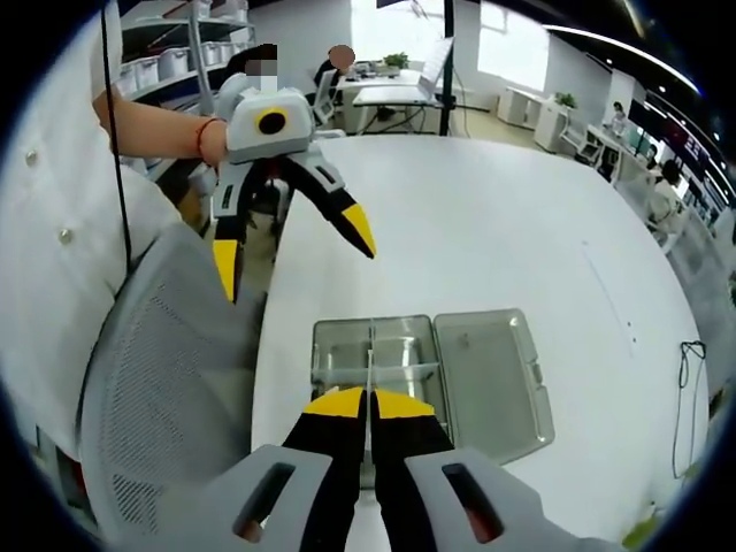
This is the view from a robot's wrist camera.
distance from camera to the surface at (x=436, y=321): 9 inches
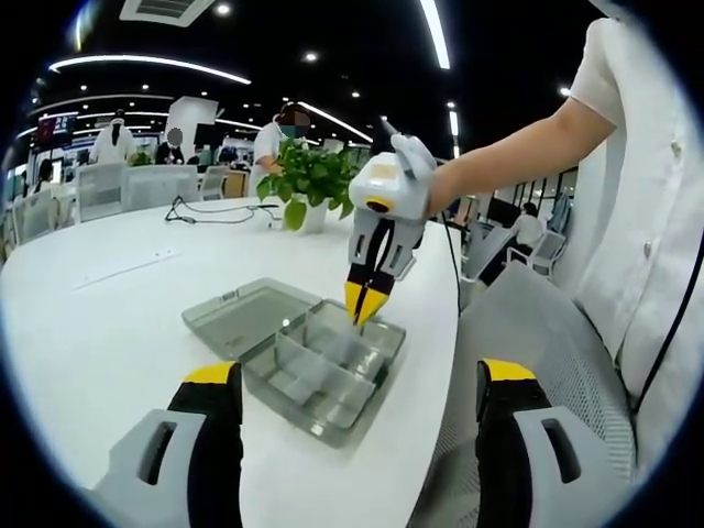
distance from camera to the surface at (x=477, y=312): 15 inches
